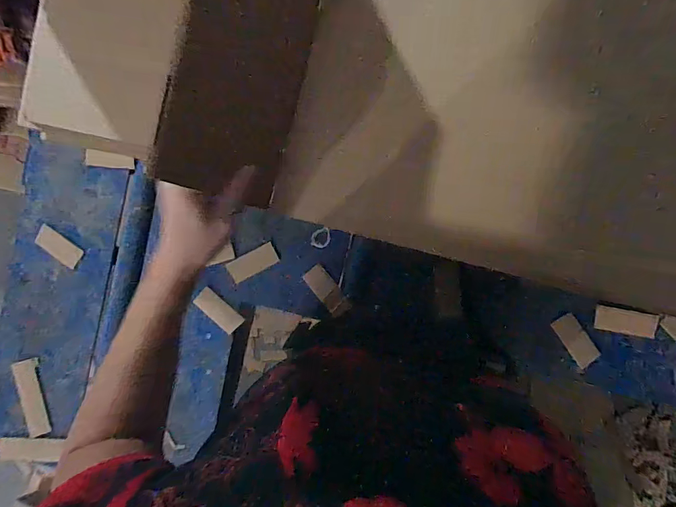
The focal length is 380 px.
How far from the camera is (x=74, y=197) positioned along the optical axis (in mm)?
647

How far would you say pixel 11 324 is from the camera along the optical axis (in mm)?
643

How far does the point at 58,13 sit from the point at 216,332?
46.8cm

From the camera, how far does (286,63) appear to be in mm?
374

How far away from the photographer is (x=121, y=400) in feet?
1.119

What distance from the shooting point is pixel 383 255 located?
1.910 feet

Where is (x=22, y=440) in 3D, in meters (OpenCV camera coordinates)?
(-0.530, 0.315, 0.662)

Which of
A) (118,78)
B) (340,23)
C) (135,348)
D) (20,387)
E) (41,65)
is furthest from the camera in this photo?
(20,387)

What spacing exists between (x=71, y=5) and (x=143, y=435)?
1.699 ft

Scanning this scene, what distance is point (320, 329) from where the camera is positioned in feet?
1.993

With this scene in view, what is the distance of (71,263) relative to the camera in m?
0.657

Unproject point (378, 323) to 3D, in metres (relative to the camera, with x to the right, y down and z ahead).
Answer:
(0.062, 0.107, 0.582)

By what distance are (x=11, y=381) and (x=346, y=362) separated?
66.5 centimetres

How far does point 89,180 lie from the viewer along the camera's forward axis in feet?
2.153

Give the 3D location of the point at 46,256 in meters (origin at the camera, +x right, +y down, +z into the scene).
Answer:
(-0.482, 0.005, 0.650)

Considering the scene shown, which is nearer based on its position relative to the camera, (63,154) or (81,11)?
(81,11)

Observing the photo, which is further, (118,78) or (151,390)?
(118,78)

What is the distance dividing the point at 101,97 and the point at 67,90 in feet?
0.172

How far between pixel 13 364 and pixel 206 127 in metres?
0.616

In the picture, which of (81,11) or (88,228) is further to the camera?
(88,228)

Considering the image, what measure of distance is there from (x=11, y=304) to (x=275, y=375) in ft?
1.995

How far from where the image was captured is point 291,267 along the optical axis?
613 mm

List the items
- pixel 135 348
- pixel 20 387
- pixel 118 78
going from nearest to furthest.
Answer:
pixel 135 348 → pixel 118 78 → pixel 20 387
